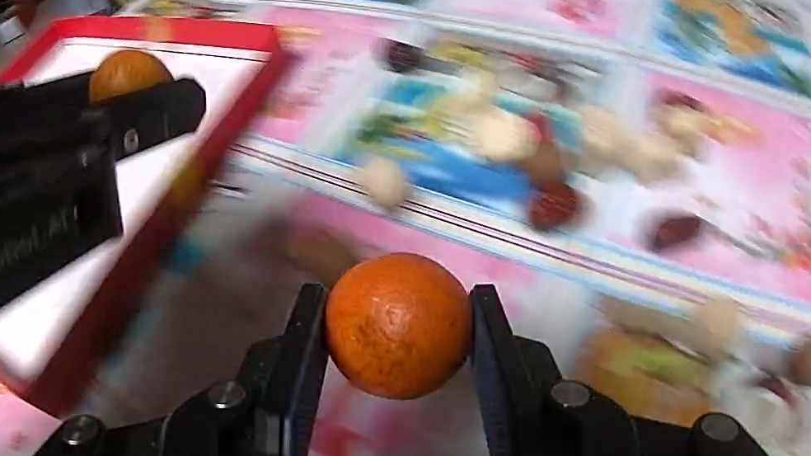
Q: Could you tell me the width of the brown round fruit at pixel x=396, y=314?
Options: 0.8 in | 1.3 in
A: 1.3 in
